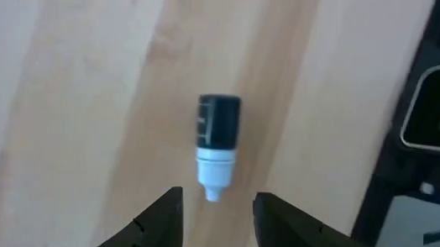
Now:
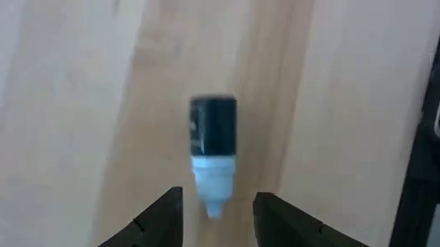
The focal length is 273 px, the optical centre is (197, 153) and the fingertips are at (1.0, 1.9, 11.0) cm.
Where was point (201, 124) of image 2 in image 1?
[208, 121]
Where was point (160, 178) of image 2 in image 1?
[166, 167]
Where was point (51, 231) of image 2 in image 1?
[61, 212]
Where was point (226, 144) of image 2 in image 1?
[229, 139]
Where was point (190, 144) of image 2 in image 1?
[196, 135]
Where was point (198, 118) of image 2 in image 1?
[207, 115]
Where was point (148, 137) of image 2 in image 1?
[157, 126]
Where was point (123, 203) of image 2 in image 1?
[130, 188]
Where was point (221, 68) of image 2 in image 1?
[228, 67]
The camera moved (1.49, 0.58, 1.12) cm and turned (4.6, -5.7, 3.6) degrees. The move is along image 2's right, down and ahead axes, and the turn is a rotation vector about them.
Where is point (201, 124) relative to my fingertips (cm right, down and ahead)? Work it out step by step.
In image 1: (208, 121)
Lens distortion: small
Corrected for the turn = (208, 121) rotated by (-4.6, 5.7, -3.6) degrees = (234, 141)
Shift in x = 234 − 201 = 33 px
Pixels from centre = 234 − 197 = 37 px
Depth = (focal length × move right − pixels from centre × move ahead) / shift = (273 × 1.49 − 37 × 1.12) / 33 = (406.77 − 41.44) / 33 = 365.33 / 33 = 11.1 cm
Right of the camera = (x − centre x) × depth / focal length = (201 − 197) × 11.1 / 273 = 0.2 cm
Down from the camera = (y − centre y) × depth / focal length = (124 − 153) × 11.1 / 273 = -1.2 cm
Offset = (right, down, depth) − fingertips = (0.2, -1.2, 11.1) − (1.0, 1.9, 11.0) = (-0.8, -3.1, 0.1) cm
Between the fingers? no
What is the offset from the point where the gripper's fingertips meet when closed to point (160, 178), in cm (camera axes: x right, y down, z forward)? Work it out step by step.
In image 1: (166, 167)
Lens distortion: small
Corrected for the turn = (166, 167) rotated by (-4.6, 5.7, -3.6) degrees = (195, 190)
Shift in x = 195 − 160 = 35 px
Pixels from centre = 195 − 197 = -2 px
Depth = (focal length × move right − pixels from centre × move ahead) / shift = (273 × 1.49 − (-2) × 1.12) / 35 = (406.77 − (-2.24)) / 35 = 409.01 / 35 = 11.7 cm
Right of the camera = (x − centre x) × depth / focal length = (160 − 197) × 11.7 / 273 = -1.6 cm
Down from the camera = (y − centre y) × depth / focal length = (178 − 153) × 11.7 / 273 = 1.1 cm
Offset = (right, down, depth) − fingertips = (-1.6, 1.1, 11.7) − (1.0, 1.9, 11.0) = (-2.6, -0.8, 0.7) cm
Between the fingers? maybe
